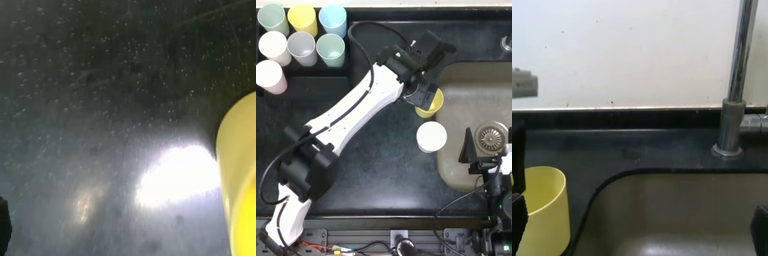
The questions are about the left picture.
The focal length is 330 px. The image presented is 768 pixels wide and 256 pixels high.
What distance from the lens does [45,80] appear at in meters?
0.165

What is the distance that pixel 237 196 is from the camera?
78mm

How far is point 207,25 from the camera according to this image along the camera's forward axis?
15.4 centimetres

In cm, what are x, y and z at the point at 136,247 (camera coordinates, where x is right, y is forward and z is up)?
(0.5, 18.3, -6.6)

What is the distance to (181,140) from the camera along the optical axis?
6.61 inches

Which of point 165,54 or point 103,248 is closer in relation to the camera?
point 165,54

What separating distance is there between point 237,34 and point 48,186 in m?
0.124

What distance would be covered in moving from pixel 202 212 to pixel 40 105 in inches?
4.04

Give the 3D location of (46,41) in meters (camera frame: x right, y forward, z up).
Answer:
(-0.039, 0.161, 0.042)

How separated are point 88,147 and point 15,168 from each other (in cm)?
4.1

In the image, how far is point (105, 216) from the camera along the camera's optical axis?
0.180 meters

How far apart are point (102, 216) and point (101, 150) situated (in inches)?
1.47

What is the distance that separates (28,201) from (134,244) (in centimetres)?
6.3

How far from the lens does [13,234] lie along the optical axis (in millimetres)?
186

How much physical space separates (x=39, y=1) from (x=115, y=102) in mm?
60

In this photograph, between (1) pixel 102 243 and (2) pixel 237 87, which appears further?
(1) pixel 102 243

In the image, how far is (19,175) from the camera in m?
0.178

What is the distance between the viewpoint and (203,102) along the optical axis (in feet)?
0.534

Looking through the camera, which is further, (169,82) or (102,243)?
(102,243)

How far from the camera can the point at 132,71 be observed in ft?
0.530

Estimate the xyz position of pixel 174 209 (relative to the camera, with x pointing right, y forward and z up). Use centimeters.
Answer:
(2.5, 17.7, -4.4)
